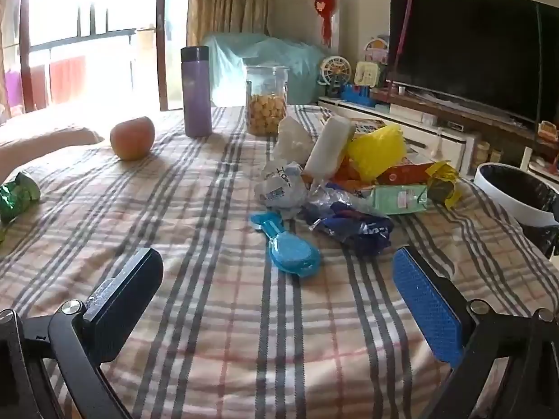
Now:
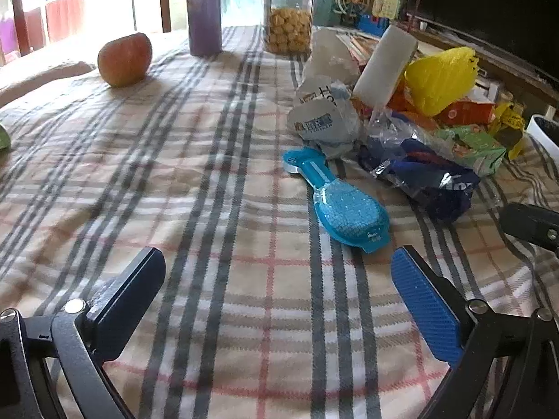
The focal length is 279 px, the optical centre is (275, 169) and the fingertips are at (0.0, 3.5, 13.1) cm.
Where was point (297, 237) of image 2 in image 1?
[256, 269]
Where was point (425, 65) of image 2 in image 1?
[358, 143]
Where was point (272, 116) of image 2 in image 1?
[245, 189]
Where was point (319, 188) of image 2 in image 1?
[272, 238]
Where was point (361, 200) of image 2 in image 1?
[300, 244]
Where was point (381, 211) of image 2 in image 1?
[314, 251]
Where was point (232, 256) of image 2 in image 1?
[212, 279]
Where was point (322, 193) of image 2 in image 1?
[274, 241]
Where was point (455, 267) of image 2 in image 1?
[372, 288]
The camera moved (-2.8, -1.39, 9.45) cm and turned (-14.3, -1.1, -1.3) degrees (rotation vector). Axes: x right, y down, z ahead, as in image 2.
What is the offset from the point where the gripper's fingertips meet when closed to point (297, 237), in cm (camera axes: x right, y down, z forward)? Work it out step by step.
Match in image 1: (256, 269)
Lens distortion: too large to triangulate
Depth by eye ~ 16.9 cm
Right of the camera = (x - centre x) * depth / focal length = (297 - 275) * 16.9 / 279 = 1.3 cm
Down from the camera = (y - centre y) * depth / focal length = (237 - 169) * 16.9 / 279 = 4.1 cm
Offset = (right, down, depth) - fingertips = (1.3, 4.1, 16.9) - (0.0, 3.5, 13.1) = (1.3, 0.6, 3.8) cm
Between the fingers? no
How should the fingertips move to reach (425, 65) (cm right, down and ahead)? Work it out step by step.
Match in image 1: (358, 143)
Lens distortion: too large to triangulate
Depth by eye ~ 22.3 cm
Right of the camera ~ 14.2 cm
Down from the camera ~ -9.9 cm
Offset = (right, down, depth) - fingertips = (14.2, -9.9, 22.3) - (0.0, 3.5, 13.1) = (14.2, -13.4, 9.2) cm
Between the fingers? no
